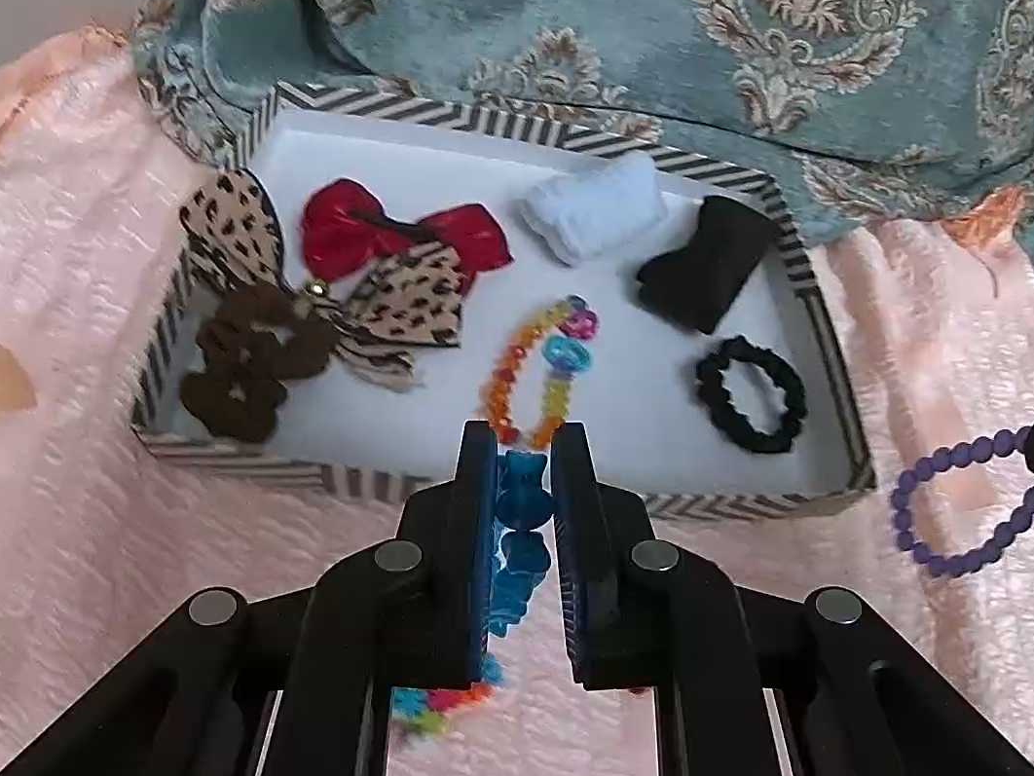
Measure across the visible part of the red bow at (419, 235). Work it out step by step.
Real size: about 10.9 cm
Edges: (301, 228), (506, 241)
Size in the image = sqrt((506 - 301)^2 + (241 - 228)^2) = 205 px
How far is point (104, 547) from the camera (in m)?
0.171
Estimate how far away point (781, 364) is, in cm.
30.0
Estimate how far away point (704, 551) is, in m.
0.246
